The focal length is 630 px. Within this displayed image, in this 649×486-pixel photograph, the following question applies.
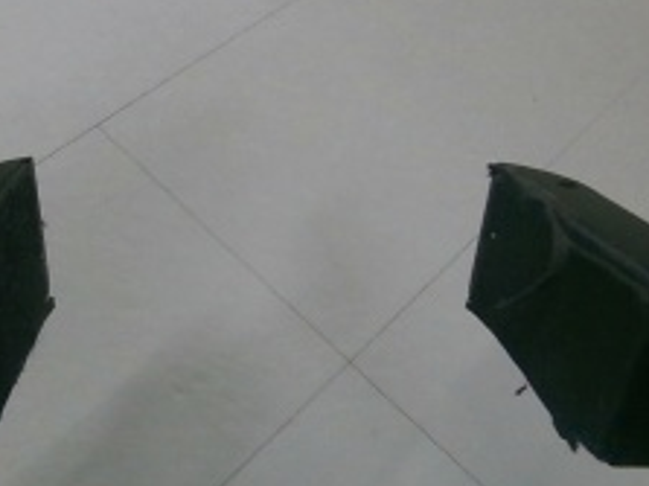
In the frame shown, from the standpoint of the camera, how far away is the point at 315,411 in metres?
0.135

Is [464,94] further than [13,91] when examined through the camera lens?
Yes

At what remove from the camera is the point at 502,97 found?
19.2 cm

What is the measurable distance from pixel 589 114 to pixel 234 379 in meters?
0.128

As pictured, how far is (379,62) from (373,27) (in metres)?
0.015

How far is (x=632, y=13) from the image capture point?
221 mm

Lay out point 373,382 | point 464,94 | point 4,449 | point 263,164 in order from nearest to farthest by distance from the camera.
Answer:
point 4,449, point 373,382, point 263,164, point 464,94

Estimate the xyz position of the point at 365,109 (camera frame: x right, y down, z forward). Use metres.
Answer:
(0.011, -0.037, 0.183)

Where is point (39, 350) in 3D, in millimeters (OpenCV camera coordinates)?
(-63, 24, 131)

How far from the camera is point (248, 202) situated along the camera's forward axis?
0.161 m

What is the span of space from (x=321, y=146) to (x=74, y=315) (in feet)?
0.259

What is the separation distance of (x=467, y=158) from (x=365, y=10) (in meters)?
0.062

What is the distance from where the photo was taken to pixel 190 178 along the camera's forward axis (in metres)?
0.161

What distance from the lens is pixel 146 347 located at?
0.446 ft

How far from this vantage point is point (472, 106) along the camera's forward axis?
7.44 inches

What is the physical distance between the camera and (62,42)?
0.592ft

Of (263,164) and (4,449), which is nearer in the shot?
(4,449)

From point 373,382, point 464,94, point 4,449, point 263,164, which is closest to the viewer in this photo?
point 4,449

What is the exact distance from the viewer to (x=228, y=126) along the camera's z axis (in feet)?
0.566

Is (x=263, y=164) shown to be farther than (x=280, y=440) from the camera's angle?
Yes

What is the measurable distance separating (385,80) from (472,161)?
0.036m

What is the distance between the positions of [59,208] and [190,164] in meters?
0.036

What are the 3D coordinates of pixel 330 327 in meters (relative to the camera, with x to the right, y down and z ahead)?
(0.001, 0.019, 0.146)
